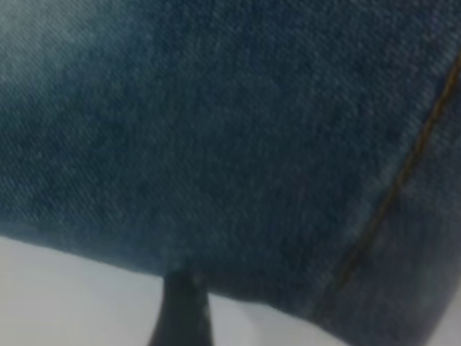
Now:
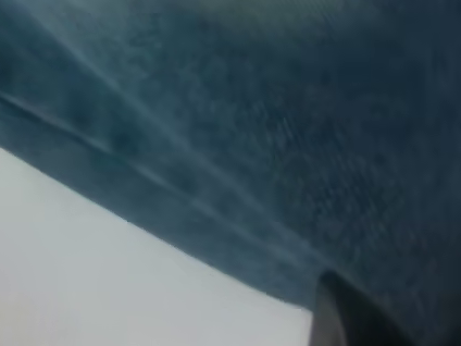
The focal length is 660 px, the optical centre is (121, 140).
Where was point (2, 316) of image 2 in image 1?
out of view
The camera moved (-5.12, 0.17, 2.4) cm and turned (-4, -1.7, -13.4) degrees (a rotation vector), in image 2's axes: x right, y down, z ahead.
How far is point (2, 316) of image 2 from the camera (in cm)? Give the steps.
In image 1: out of view, so can't triangulate
Estimated depth ≈ 21.9 cm
